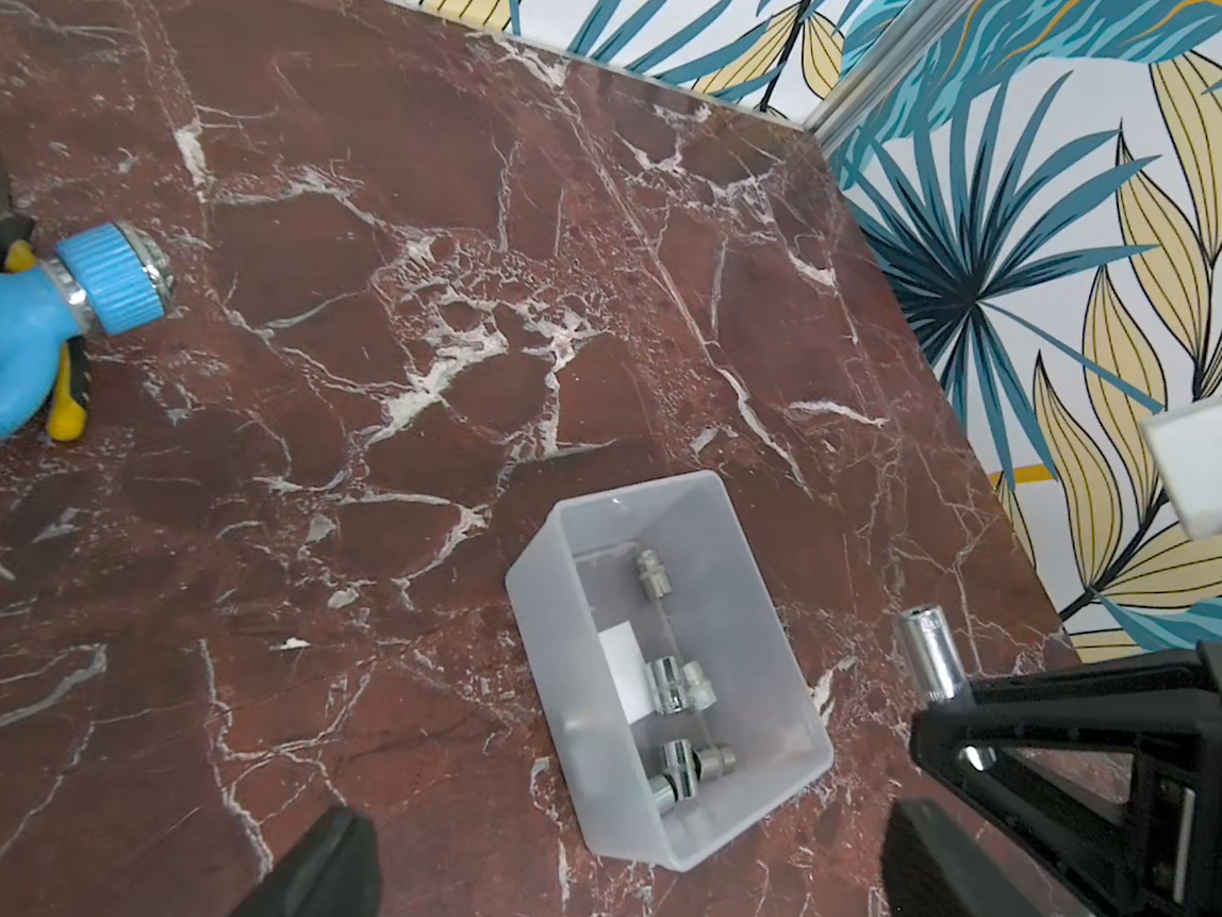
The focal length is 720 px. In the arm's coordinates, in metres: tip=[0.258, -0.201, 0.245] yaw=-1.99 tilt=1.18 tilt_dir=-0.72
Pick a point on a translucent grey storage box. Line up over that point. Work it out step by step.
Translucent grey storage box: pixel (572, 582)
Where the gripper would land: (252, 916)
Offset right in the picture ≈ 0.081 m
Offset up in the picture ≈ 0.111 m
Picture right, in the arm's axes = (cos(yaw), sin(yaw)) = (cos(-1.99), sin(-1.99)) = (-0.407, -0.913)
Picture up, in the arm's axes = (-sin(yaw), cos(yaw)) = (0.913, -0.407)
Move = offset right · picture right + offset up · picture up = 0.081 · (-0.407, -0.913) + 0.111 · (0.913, -0.407) = (0.068, -0.119) m
Target = tip + move = (0.258, -0.201) + (0.068, -0.119) = (0.326, -0.320) m
Distance to move = √(0.068² + (-0.119)²) = 0.137 m
Lined up to begin with (within 0.02 m)? 0.137 ≥ 0.02, so no
